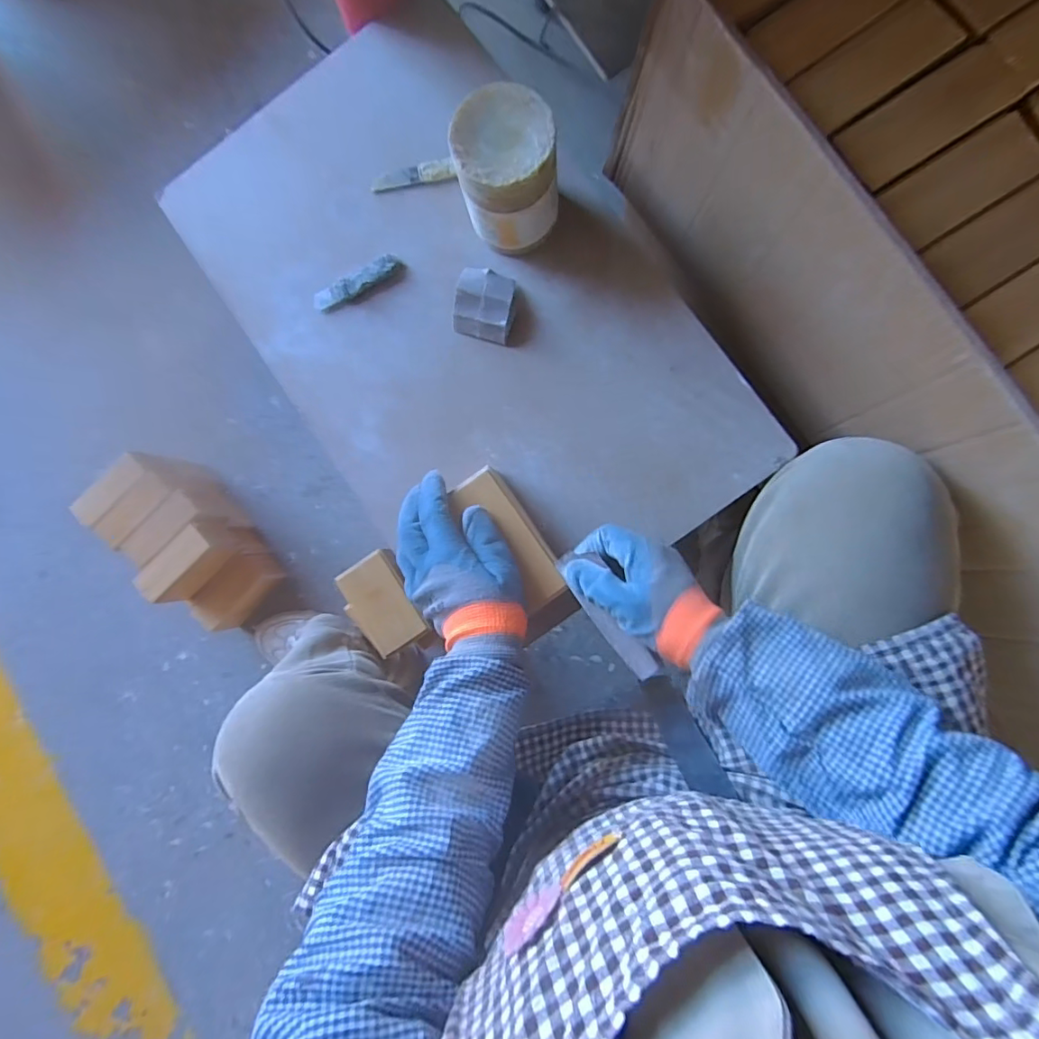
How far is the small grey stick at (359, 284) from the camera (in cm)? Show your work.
Opposite edges: (315, 308), (401, 262)
Physical span ≈ 9.6 cm
Span in pixels = √((401 − 315)² + (308 − 262)²) = 98 px
Focal length ≈ 540 px
Depth = focal length × physical span / span in pixels = 540 × 9.6 / 98 = 52.9 cm
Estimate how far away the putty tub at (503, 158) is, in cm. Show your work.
Opposite edges: (500, 81), (507, 255)
Physical span ≈ 15.0 cm
Span in pixels = √((507 − 500)² + (255 − 81)²) = 174 px
Depth = focal length × physical span / span in pixels = 540 × 15.0 / 174 = 46.6 cm
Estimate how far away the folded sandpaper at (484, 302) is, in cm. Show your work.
Opposite edges: (485, 268), (485, 342)
Physical span ≈ 6.9 cm
Span in pixels = 342 − 268 = 74 px
Depth = focal length × physical span / span in pixels = 540 × 6.9 / 74 = 50.4 cm
